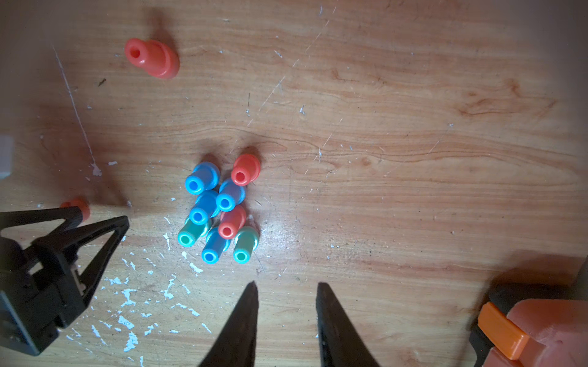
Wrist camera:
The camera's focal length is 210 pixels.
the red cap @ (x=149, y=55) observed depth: 0.154 m
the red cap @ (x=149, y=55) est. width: 0.025 m
